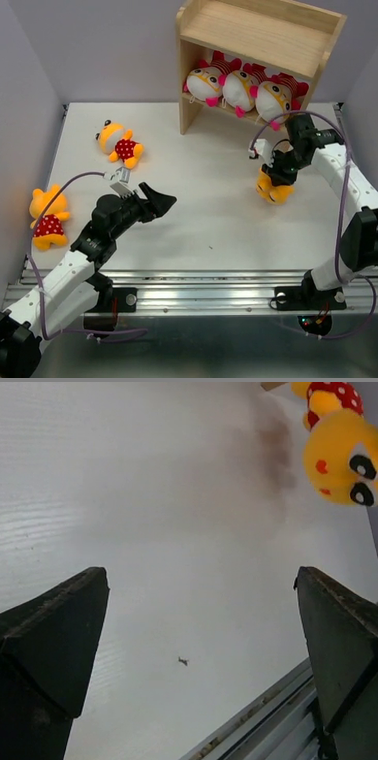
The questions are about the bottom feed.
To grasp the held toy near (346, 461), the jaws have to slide right.
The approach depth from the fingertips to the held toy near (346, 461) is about 8.2 inches.
